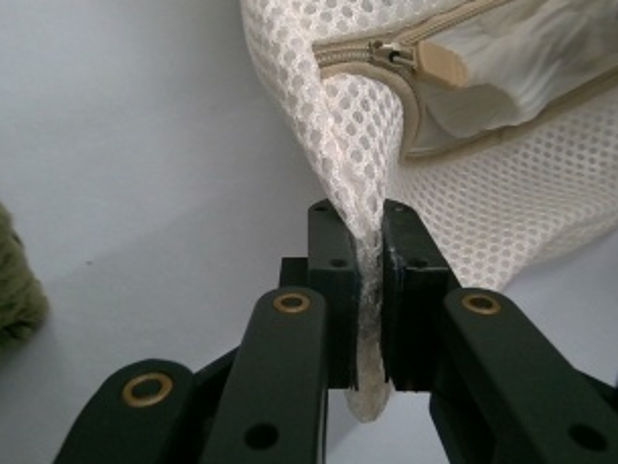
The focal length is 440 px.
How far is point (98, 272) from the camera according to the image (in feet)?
0.442

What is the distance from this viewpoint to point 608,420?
48 millimetres

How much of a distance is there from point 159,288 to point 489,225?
0.122m

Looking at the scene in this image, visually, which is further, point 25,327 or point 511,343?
point 25,327

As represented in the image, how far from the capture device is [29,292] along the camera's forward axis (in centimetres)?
10.4

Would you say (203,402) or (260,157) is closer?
(203,402)

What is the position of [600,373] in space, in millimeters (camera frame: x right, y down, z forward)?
(122, 59, 182)

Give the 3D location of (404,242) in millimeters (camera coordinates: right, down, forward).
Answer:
(19, 2, 86)

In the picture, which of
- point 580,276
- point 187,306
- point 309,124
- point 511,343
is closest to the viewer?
point 511,343

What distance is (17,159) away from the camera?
14.0 centimetres

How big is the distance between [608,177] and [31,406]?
0.217 m

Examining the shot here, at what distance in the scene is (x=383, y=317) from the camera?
0.086m

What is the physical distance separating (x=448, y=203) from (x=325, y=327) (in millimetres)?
115

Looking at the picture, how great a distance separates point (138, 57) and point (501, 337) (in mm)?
165

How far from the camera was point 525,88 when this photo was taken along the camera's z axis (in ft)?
0.508

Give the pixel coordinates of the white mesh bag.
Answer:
(495, 189)

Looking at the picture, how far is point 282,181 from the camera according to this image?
0.169 meters

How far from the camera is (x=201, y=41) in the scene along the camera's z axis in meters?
0.183
